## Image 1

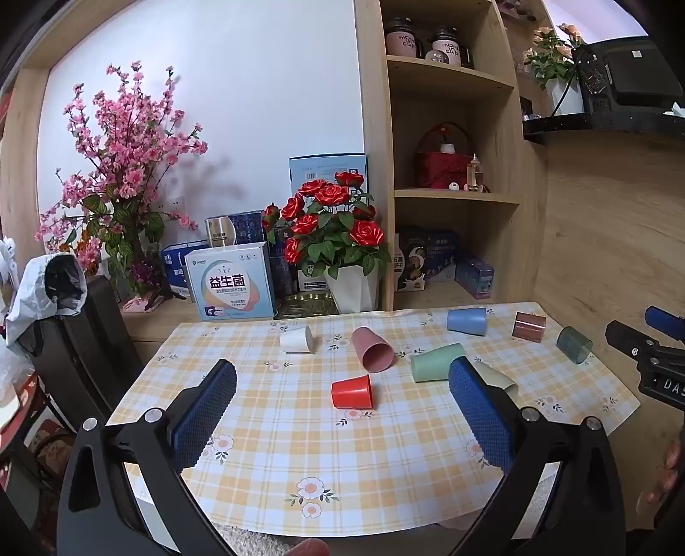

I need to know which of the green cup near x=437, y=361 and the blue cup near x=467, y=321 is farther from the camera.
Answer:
the blue cup
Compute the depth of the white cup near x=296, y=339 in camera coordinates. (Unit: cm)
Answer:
around 58cm
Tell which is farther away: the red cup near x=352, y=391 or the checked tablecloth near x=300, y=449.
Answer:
the red cup
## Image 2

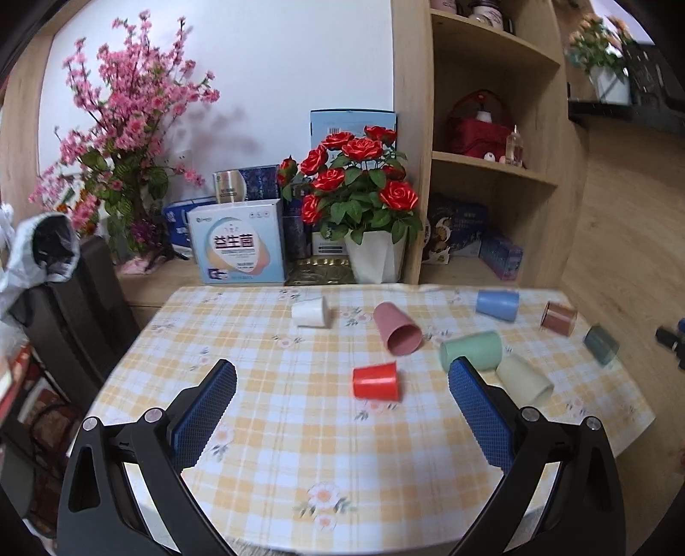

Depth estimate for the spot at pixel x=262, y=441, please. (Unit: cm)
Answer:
around 31cm
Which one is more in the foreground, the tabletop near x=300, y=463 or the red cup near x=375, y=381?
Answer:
the tabletop
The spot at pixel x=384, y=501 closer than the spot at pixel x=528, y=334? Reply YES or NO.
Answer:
YES
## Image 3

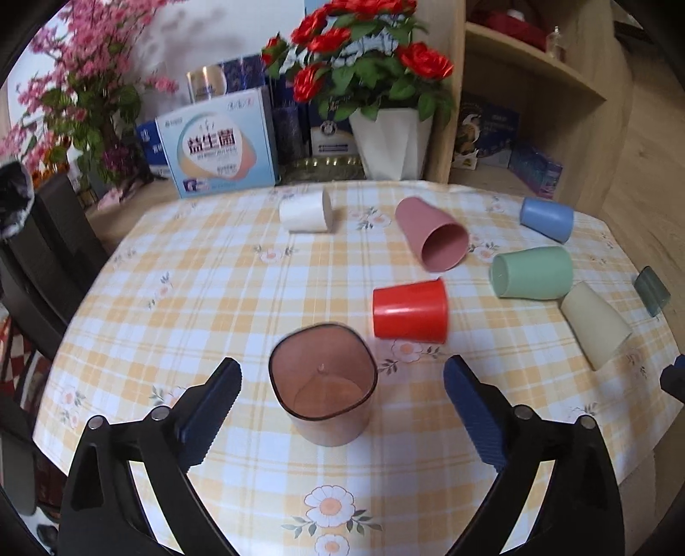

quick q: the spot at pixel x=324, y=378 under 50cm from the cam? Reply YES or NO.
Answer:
YES
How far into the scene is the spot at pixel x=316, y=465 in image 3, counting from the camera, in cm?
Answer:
around 18cm
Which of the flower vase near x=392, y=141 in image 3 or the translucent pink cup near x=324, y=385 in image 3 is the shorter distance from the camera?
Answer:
the translucent pink cup
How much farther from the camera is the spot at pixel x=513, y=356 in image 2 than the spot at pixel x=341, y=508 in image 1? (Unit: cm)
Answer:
12cm
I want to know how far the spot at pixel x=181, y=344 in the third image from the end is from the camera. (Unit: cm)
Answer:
around 64cm
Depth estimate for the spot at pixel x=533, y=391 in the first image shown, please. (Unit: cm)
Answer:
around 40cm
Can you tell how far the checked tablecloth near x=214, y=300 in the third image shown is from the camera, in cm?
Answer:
around 30cm
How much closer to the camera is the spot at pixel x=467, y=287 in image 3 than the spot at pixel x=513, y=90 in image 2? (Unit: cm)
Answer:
27cm
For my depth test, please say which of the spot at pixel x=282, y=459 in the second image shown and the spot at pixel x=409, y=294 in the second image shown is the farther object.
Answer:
the spot at pixel x=409, y=294 in the second image shown
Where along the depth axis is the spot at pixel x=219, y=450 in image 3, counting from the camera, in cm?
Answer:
around 18cm
